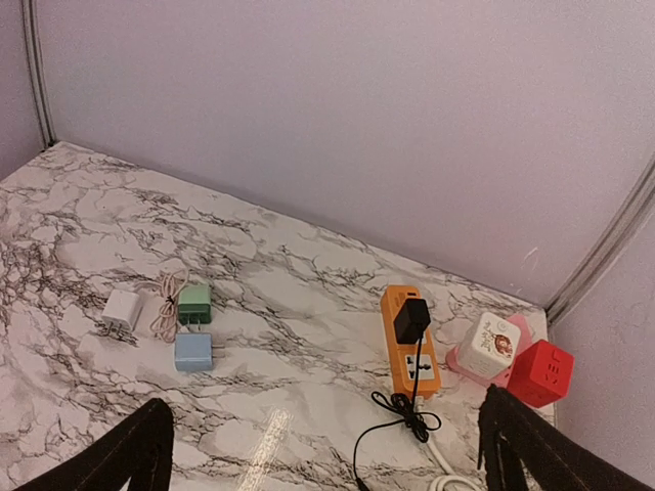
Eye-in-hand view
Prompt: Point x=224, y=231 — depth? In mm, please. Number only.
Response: 548

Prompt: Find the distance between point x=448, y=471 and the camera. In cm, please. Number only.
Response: 32.1

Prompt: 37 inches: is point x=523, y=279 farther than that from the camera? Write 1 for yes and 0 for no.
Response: 0

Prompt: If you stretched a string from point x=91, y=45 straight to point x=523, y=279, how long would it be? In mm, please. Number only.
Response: 921

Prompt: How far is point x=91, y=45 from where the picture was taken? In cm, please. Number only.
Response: 52.0

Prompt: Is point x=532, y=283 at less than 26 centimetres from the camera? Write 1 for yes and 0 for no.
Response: 0

